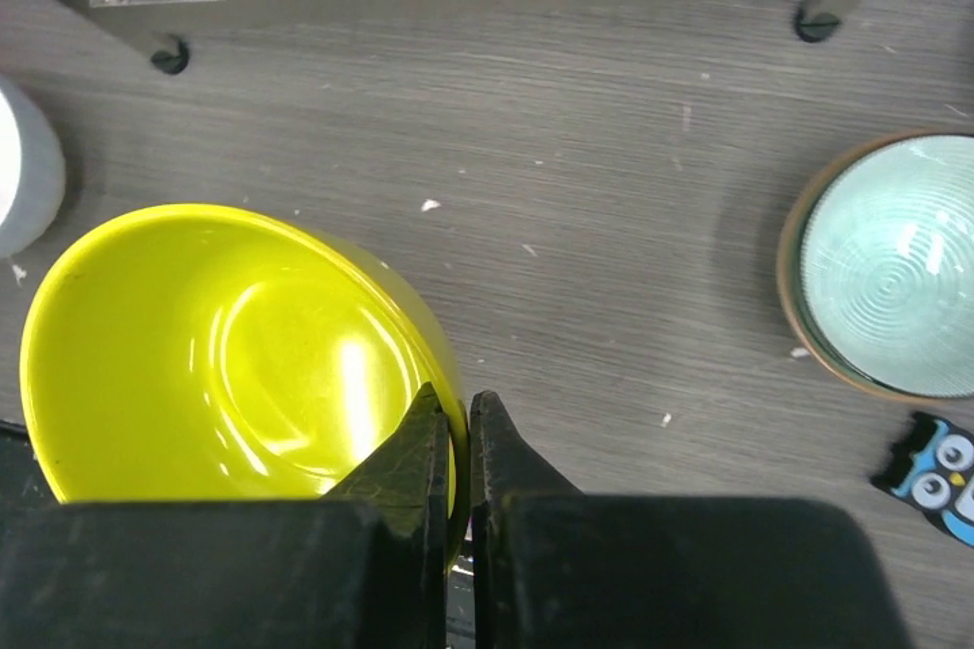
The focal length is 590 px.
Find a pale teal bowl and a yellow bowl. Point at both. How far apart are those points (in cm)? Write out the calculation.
Pale teal bowl: at (930, 233), depth ≈ 27.2 cm
Yellow bowl: at (232, 352), depth ≈ 17.0 cm
Gap in the image plane ≈ 28.9 cm
Depth gap = 27.2 − 17.0 = 10.2 cm
Total distance = √(gap in the image plane² + depth gap²) = √(28.9² + 10.2²) = 30.6 cm
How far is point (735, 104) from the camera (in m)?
0.322
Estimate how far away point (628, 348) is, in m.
0.334
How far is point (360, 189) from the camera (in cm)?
35.1
